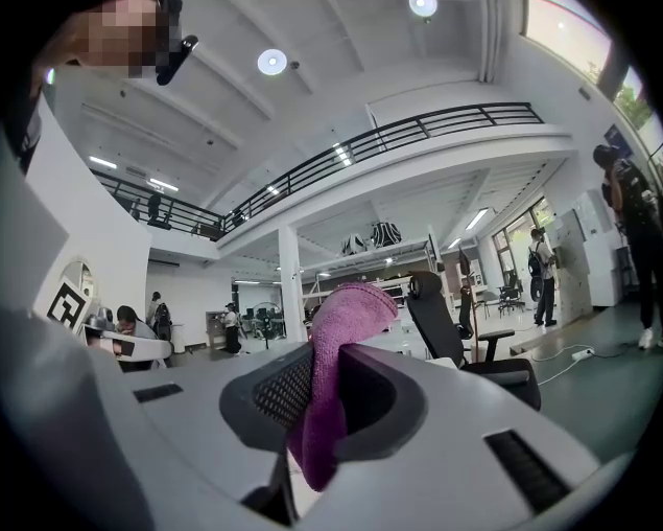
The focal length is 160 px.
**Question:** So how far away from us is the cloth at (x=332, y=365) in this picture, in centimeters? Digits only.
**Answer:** 9.1

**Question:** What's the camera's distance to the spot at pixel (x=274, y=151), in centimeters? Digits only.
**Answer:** 333.9

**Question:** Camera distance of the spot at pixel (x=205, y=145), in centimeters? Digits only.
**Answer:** 308.0

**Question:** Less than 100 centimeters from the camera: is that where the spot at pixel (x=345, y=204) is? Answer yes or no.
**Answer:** No.

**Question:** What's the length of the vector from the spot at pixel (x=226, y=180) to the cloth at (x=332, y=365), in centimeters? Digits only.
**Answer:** 582.8

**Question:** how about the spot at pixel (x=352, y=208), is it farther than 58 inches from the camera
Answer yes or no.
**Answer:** Yes.

